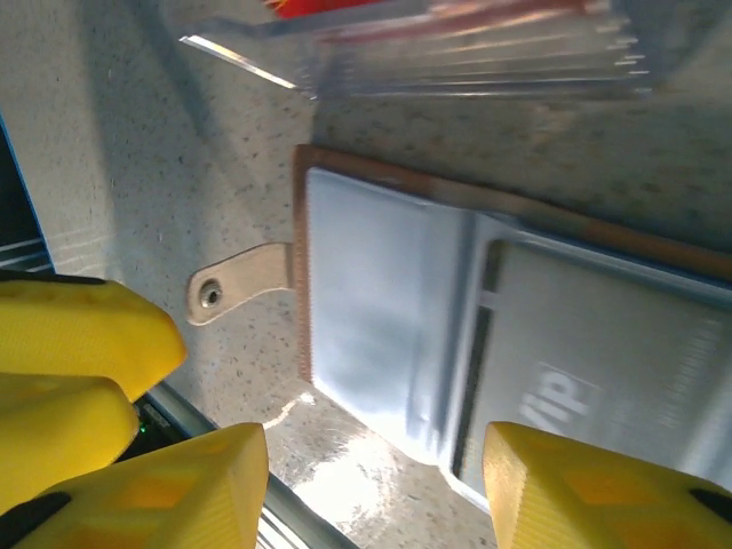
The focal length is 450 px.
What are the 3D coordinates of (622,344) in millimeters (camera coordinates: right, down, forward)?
(55, 14, 97)

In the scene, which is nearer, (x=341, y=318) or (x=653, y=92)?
(x=653, y=92)

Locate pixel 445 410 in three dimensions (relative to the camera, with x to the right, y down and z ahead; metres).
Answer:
(0.025, 0.041, 0.141)

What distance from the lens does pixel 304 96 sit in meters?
0.152

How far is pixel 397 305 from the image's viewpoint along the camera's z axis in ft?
0.466

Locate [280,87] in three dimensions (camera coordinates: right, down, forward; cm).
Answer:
(-3.1, -6.8, 15.9)

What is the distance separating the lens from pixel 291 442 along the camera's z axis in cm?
25.0

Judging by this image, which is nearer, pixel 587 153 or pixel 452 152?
pixel 587 153

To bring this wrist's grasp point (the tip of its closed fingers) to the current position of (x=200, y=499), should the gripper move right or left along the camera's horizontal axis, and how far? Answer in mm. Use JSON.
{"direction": "left", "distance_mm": 25}

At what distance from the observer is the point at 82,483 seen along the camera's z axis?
0.217 feet

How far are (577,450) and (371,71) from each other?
0.364ft

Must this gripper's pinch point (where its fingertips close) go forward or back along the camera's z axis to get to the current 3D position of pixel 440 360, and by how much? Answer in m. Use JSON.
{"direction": "forward", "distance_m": 0.043}

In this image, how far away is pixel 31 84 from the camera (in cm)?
35.8

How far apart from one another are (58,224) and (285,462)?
36.5 centimetres

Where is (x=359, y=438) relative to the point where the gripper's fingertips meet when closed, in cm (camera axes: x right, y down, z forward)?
(-0.5, 3.7, 10.8)

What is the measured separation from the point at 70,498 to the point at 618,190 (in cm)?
11.4

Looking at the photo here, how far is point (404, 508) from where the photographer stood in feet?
0.641

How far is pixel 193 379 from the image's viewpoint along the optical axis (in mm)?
326

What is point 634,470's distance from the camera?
0.068 metres

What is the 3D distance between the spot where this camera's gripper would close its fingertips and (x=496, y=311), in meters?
0.048

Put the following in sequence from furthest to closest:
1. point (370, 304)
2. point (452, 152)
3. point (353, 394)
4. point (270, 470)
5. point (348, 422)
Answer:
point (270, 470), point (348, 422), point (353, 394), point (370, 304), point (452, 152)

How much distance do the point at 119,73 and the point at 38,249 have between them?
16.99 inches

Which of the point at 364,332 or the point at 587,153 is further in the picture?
the point at 364,332

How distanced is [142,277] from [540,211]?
0.302 meters

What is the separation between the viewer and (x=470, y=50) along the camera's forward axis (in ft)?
0.357

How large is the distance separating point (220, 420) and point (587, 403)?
272 mm

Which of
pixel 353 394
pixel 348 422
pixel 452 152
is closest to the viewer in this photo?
pixel 452 152
